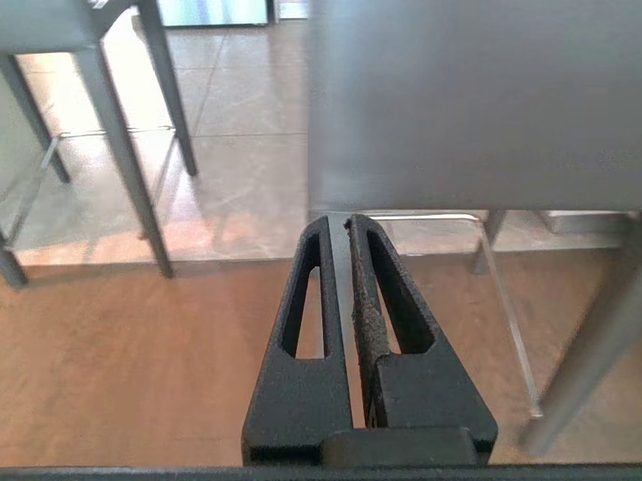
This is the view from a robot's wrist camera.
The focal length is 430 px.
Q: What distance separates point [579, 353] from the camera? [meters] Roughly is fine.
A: 0.55 meters.
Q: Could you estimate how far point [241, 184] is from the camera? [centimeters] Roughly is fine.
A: 126 centimeters.
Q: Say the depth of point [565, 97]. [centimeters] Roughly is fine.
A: 30 centimeters.
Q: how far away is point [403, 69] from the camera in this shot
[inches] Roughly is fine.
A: 11 inches.
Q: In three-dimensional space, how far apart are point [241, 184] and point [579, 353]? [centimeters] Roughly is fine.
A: 96 centimeters.
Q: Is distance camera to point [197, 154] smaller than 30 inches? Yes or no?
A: No.
